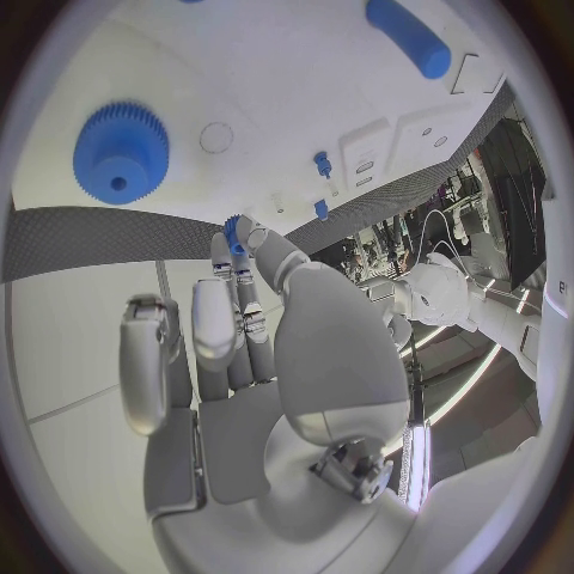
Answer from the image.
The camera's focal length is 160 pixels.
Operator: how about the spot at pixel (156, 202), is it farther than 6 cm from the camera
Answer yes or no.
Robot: Yes
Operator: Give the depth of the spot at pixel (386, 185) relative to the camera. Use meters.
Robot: About 0.255 m from the camera.
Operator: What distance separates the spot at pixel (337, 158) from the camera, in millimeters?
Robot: Maybe 151 mm.
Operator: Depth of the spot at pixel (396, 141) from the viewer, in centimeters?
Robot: That's 12.5 cm.
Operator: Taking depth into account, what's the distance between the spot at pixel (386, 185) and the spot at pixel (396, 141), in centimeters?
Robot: About 15.5 cm apart.
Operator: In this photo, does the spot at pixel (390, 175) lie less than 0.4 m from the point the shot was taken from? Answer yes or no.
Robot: Yes
